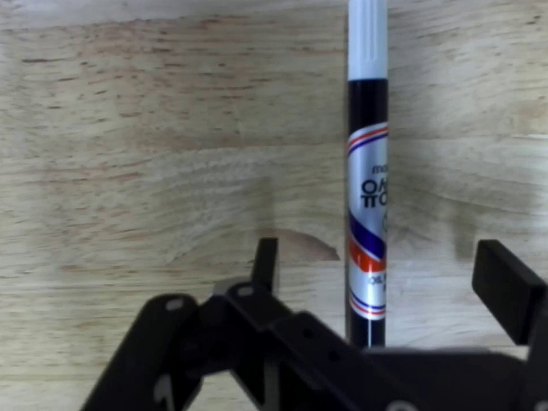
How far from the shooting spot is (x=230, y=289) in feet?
0.39

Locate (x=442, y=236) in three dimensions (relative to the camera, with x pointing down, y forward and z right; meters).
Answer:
(0.013, 0.174, 0.072)

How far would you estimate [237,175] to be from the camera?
0.590 ft

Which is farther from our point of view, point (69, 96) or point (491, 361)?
point (69, 96)

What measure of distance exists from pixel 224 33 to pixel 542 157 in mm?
135

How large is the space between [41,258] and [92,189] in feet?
0.14

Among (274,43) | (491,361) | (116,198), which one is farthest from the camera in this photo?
(116,198)

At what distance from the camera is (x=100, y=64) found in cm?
17.6

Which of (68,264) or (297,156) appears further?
(68,264)

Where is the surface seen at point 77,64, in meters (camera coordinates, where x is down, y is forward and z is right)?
(-0.058, 0.178, -0.080)

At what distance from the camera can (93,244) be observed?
0.644 feet

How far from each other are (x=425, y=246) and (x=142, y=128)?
0.13m

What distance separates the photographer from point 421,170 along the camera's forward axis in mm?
168

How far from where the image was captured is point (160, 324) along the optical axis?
10.5cm

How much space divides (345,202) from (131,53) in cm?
10.6

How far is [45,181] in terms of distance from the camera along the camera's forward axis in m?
0.19

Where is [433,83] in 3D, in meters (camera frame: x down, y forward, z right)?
(-0.048, 0.160, 0.062)

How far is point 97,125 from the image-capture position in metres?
0.18

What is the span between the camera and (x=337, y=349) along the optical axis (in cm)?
8.8

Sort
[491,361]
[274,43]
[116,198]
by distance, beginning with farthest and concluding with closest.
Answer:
[116,198]
[274,43]
[491,361]

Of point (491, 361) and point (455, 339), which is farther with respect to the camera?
point (455, 339)

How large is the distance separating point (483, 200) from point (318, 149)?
0.07 m

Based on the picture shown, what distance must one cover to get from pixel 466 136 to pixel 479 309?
0.08 metres
